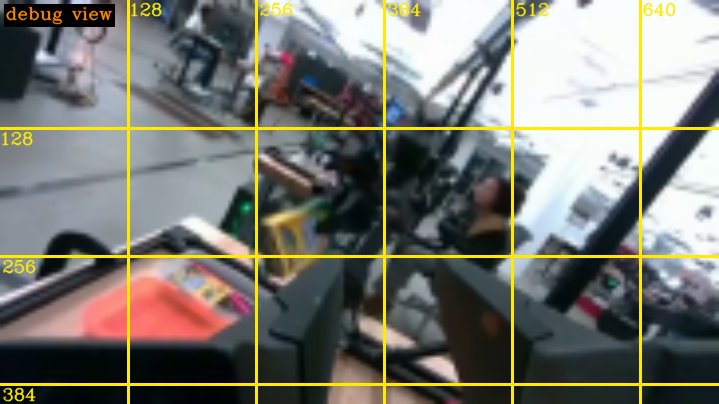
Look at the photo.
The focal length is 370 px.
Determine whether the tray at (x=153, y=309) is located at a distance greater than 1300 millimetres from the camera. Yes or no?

No

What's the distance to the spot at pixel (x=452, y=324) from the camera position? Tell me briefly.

About 90 millimetres.

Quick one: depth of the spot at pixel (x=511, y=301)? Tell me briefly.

Maybe 73 millimetres.

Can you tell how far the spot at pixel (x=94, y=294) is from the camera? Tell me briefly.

The camera is 560 millimetres from the spot at pixel (x=94, y=294).

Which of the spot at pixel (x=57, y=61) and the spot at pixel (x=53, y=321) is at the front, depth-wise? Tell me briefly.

The spot at pixel (x=53, y=321), by the look of it.

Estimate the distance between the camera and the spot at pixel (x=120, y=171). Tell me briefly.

Somewhere near 2860 millimetres.

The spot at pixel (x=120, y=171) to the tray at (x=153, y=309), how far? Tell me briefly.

2801 millimetres or so.

